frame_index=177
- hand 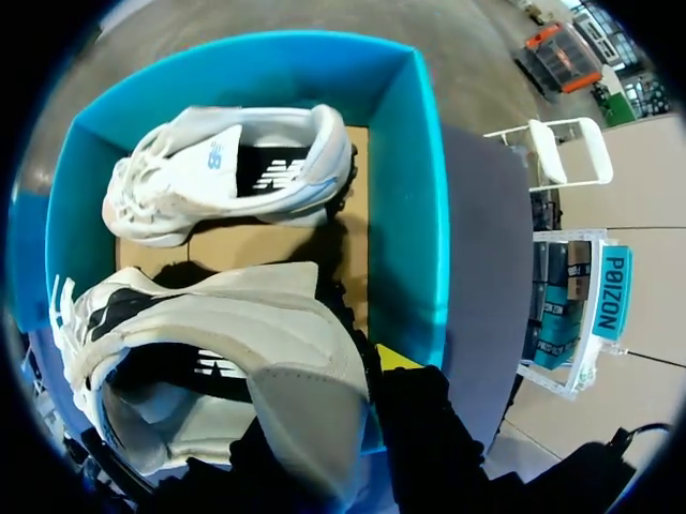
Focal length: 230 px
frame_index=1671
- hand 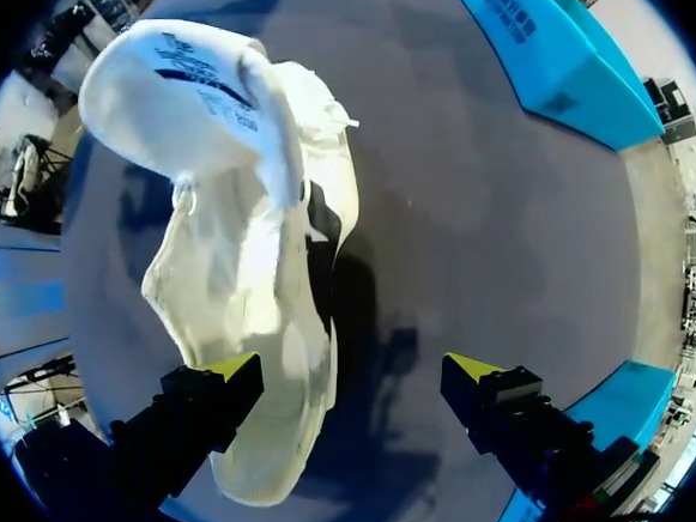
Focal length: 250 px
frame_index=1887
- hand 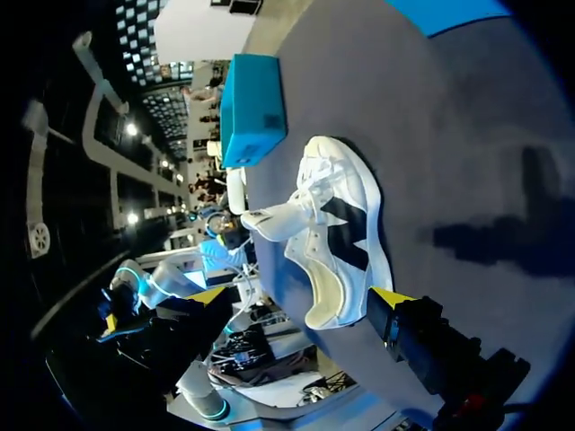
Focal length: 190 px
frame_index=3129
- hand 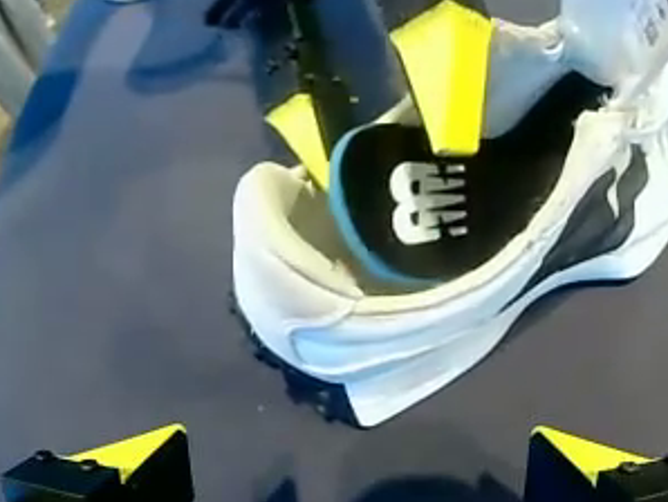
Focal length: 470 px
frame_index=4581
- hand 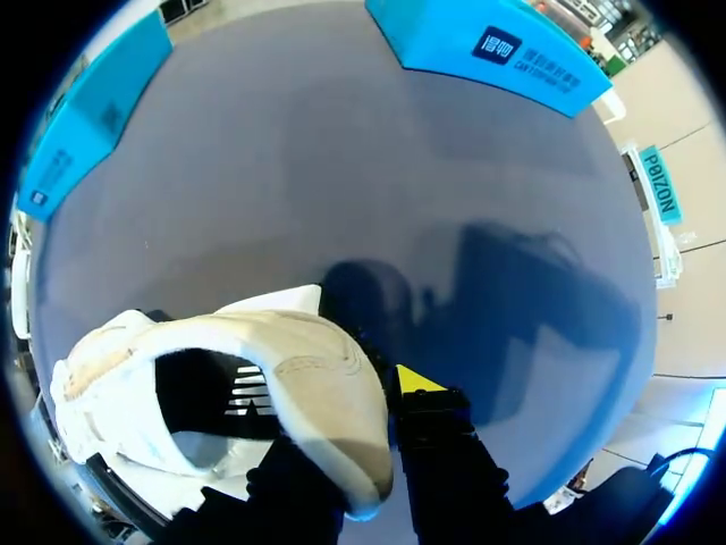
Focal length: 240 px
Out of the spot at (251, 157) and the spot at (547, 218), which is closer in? the spot at (251, 157)
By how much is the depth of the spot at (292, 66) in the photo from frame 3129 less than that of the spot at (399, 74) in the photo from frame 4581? 4.7 cm
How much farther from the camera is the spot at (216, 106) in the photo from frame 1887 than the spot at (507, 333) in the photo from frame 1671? 538.4 cm
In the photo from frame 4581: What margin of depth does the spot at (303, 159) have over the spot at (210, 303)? around 2.4 cm
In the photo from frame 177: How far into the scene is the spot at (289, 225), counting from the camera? around 22.2 cm
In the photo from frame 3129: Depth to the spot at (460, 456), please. around 19.2 cm
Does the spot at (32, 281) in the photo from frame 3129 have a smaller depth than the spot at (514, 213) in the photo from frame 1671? no
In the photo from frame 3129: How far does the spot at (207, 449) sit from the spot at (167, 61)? around 30.3 cm
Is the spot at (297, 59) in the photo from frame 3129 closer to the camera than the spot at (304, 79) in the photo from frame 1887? yes
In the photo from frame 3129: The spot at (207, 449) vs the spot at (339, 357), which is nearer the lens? the spot at (339, 357)
